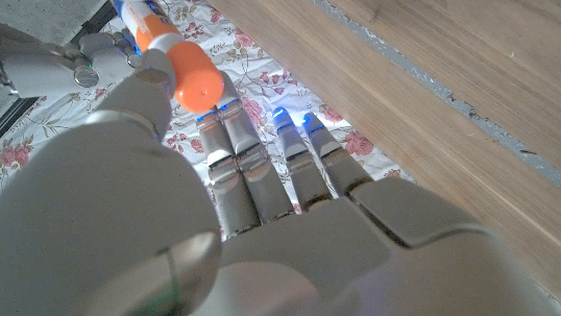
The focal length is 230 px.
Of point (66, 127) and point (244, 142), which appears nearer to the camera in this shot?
point (244, 142)

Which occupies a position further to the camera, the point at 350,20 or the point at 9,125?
the point at 9,125

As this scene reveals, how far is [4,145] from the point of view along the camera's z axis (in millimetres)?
648

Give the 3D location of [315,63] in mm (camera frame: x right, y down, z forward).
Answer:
(62, -155, 414)

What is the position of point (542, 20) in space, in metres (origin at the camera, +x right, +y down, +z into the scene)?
(0.163, -0.079, 0.149)

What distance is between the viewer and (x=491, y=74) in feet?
0.652

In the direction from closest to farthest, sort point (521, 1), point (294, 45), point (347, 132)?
point (521, 1)
point (294, 45)
point (347, 132)

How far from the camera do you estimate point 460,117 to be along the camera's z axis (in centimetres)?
26.0

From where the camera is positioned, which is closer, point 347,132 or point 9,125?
point 347,132

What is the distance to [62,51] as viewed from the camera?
152 millimetres

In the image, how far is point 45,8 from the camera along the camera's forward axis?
2.023ft

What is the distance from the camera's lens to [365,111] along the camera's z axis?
41.3cm

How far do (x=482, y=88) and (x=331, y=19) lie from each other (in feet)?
0.571

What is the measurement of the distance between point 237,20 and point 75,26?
0.510 metres

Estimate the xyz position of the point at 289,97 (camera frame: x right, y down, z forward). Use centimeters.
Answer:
(2.0, -13.0, 54.5)

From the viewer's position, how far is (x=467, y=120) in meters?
0.257

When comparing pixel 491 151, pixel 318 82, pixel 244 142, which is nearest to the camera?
pixel 244 142

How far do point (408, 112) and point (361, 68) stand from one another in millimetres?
85

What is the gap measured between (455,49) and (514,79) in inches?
1.88

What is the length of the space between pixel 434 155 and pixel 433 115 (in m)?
0.096

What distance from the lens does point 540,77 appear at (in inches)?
6.86

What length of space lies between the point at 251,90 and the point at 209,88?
0.446 m

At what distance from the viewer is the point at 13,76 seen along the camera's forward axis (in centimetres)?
13.4
